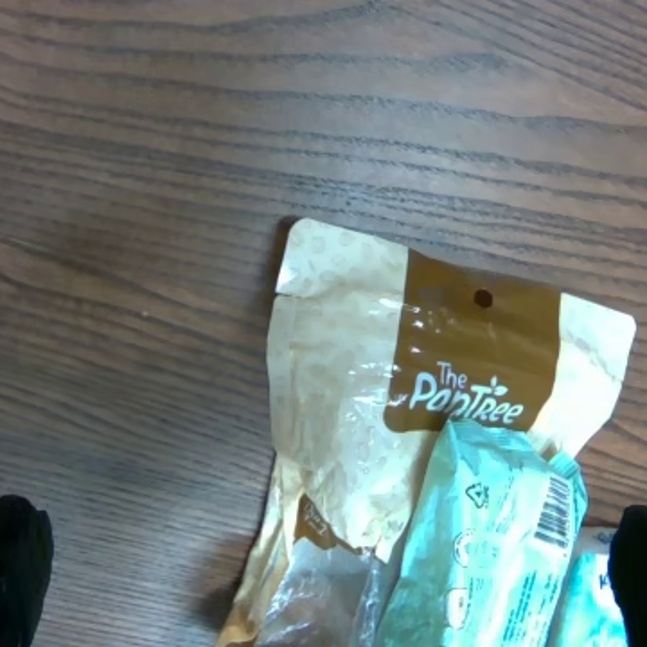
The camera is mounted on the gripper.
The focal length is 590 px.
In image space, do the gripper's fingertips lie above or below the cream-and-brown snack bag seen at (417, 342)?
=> In the shot, the gripper's fingertips are below the cream-and-brown snack bag seen at (417, 342).
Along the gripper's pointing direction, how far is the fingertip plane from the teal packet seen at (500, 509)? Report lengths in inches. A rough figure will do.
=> Approx. 3in.
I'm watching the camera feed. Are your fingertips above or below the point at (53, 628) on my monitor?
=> In the camera image, the fingertips are above the point at (53, 628).
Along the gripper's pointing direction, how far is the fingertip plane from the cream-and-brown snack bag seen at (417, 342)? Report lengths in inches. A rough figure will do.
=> Approx. 4in.
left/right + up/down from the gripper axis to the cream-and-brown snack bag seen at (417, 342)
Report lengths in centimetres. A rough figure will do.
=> It's 3cm right and 2cm down.
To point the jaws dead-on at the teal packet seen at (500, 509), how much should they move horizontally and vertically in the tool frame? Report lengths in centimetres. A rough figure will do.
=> You'd move 6cm right and 7cm down.
